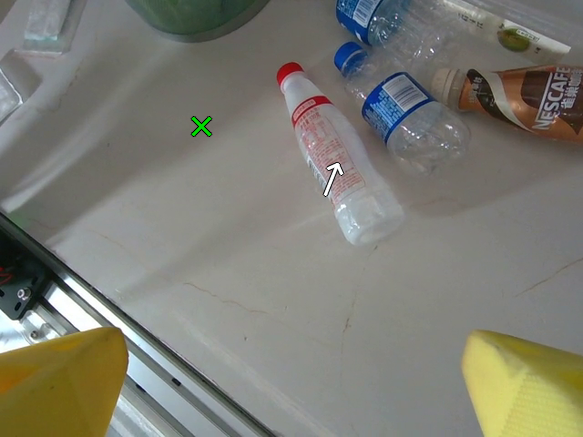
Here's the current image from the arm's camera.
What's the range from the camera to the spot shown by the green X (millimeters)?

415 millimeters.

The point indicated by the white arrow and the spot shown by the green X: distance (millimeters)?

190 millimeters.

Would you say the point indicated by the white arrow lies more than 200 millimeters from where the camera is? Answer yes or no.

Yes.

